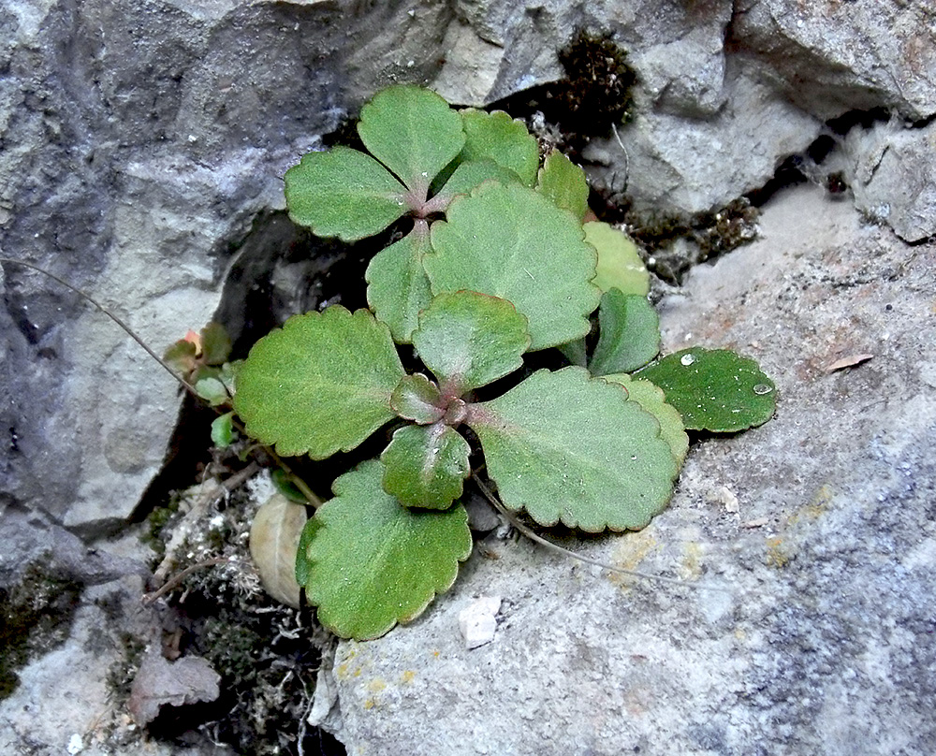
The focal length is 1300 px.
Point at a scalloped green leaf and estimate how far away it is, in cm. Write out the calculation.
Pixel: (576, 453)
Endpoints: (469, 406), (671, 494)
Size in pixels = √((671 - 469)² + (494 - 406)²) = 220 px
Real size ≈ 5.0 cm
Depth = focal length × real size / size in pixels = 1300 × 5.0 / 220 = 29.5 cm
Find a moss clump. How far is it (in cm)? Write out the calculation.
Pixel: (694, 230)
Endpoints: (640, 246), (756, 223)
Size in pixels = √((756 - 640)² + (246 - 223)²) = 118 px
Real size ≈ 3.3 cm
Depth = focal length × real size / size in pixels = 1300 × 3.3 / 118 = 36.4 cm
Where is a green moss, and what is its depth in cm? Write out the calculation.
Pixel: (595, 84)
Endpoints: (592, 33), (597, 136)
Size in pixels = √((597 - 592)² + (136 - 33)²) = 103 px
Real size ≈ 2.8 cm
Depth = focal length × real size / size in pixels = 1300 × 2.8 / 103 = 35.3 cm
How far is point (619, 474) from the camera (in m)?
0.292
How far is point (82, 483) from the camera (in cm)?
33.8
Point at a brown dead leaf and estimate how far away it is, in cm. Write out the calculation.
Pixel: (170, 685)
Endpoints: (127, 702), (215, 672)
Size in pixels = √((215 - 127)² + (702 - 672)²) = 93 px
Real size ≈ 2.3 cm
Depth = focal length × real size / size in pixels = 1300 × 2.3 / 93 = 32.2 cm
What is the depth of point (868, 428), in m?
0.288
